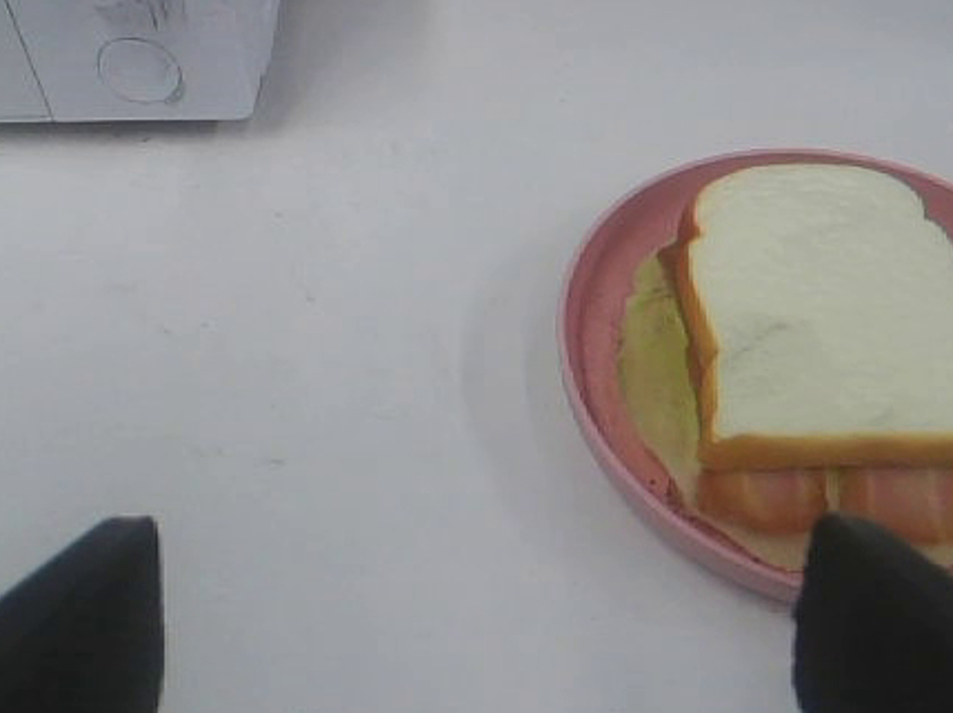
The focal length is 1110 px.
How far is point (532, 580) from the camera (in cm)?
38.9
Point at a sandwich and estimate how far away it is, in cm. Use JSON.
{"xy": [811, 367], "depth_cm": 38.1}
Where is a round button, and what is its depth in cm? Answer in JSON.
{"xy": [141, 72], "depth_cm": 49.7}
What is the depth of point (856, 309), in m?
0.397
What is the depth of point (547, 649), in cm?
37.3
